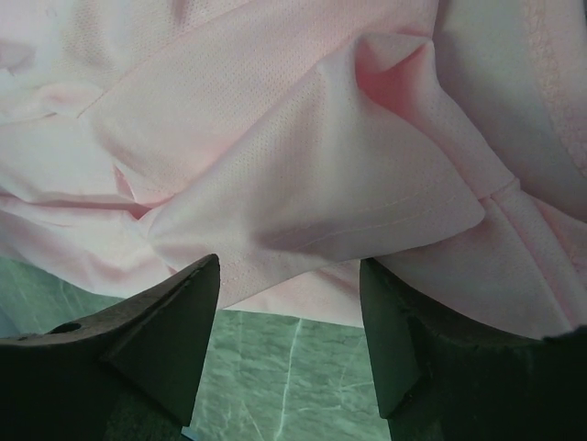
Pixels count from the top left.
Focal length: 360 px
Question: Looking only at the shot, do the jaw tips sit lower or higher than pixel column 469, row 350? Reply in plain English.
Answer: In the shot, the jaw tips appear higher than pixel column 469, row 350.

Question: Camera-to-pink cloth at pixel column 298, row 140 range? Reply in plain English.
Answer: The z-distance from the camera to the pink cloth is 12 cm.

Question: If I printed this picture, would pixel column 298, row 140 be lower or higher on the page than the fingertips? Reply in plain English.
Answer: Pixel column 298, row 140 is higher in the picture.

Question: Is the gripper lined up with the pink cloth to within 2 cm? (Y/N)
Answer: N

